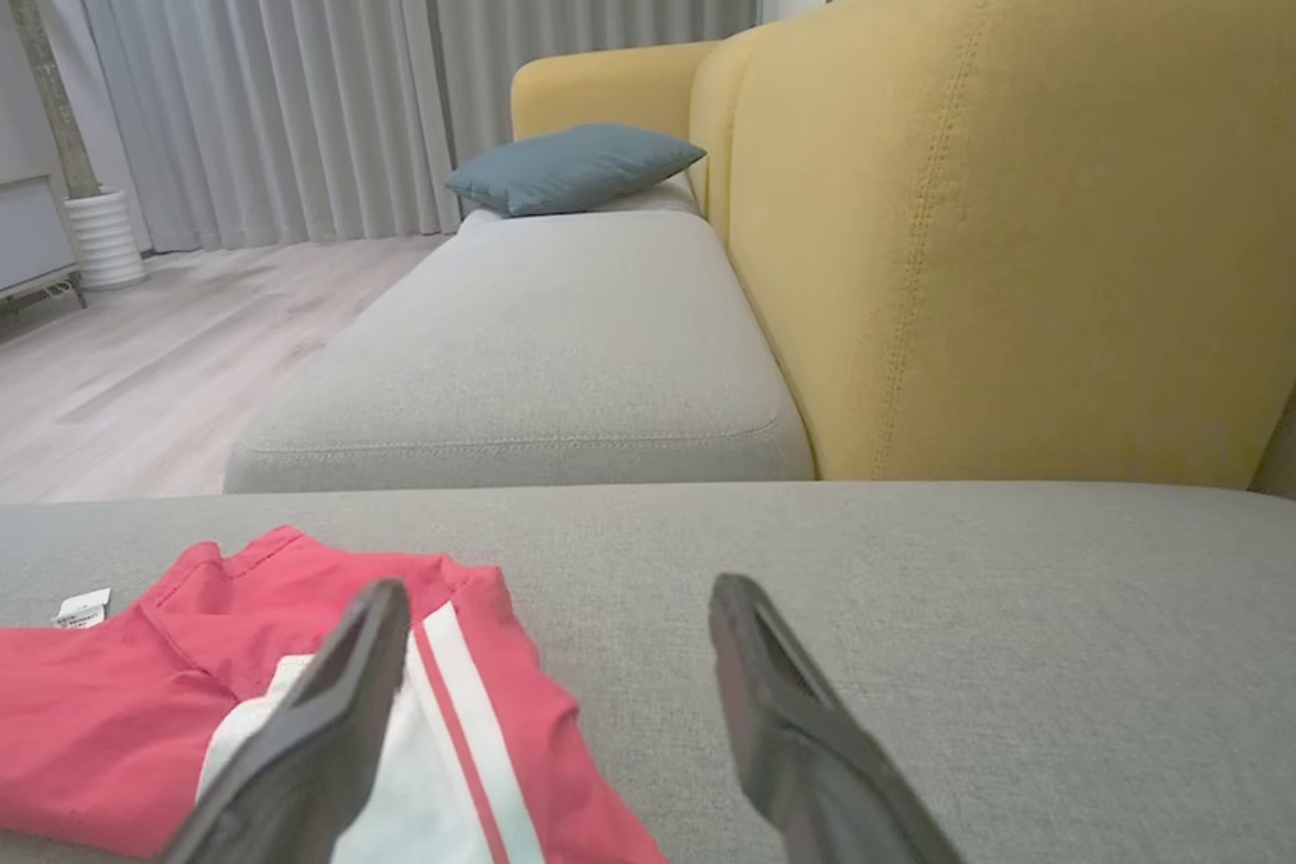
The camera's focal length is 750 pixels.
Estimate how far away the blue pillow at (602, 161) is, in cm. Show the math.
Actual size ≈ 53.1 cm
Edges: (462, 196), (685, 142)
Apparent size = √((685 − 462)² + (196 − 142)²) = 229 px
Depth = focal length × actual size / apparent size = 750 × 53.1 / 229 = 173.9 cm
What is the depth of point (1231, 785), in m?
0.255
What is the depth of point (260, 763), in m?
0.076
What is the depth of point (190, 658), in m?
0.311
